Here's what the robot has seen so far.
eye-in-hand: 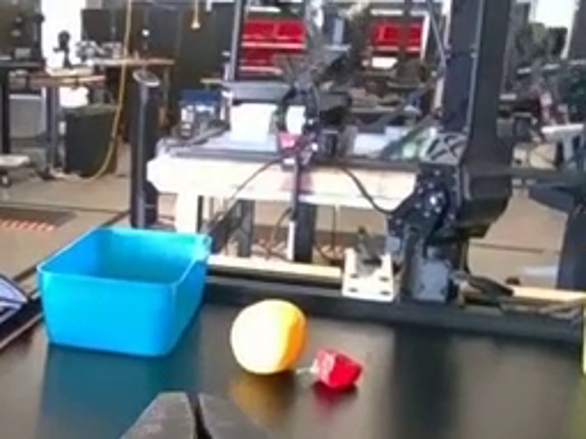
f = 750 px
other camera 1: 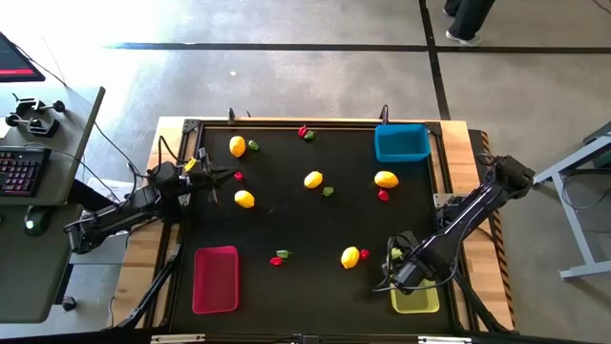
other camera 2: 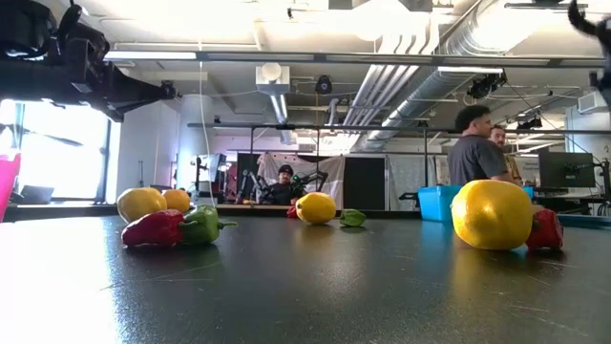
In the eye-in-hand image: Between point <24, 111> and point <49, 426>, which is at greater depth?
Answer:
point <24, 111>
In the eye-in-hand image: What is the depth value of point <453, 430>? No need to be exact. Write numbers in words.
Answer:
fifty-two centimetres
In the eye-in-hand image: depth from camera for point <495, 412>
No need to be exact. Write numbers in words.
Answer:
fifty-five centimetres
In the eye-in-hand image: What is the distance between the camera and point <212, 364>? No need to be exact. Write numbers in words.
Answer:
fifty-nine centimetres
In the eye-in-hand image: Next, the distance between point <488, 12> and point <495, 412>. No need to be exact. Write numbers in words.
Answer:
thirty-five centimetres
